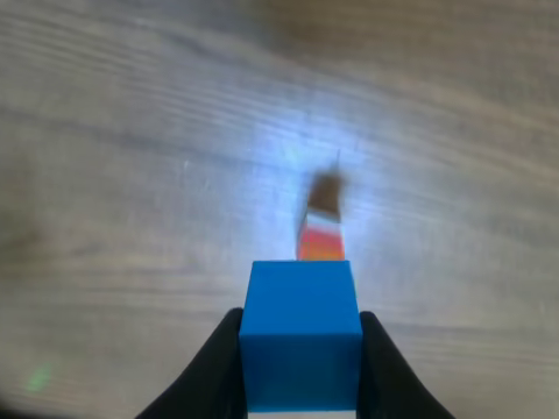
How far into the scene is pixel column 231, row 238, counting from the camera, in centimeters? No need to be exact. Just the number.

28

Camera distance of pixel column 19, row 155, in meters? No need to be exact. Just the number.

0.27

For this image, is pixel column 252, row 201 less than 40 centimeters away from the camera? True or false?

True.

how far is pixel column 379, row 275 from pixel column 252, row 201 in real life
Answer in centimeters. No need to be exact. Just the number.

11

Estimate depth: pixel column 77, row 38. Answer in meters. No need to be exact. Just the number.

0.24

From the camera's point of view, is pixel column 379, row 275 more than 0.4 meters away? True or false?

False.

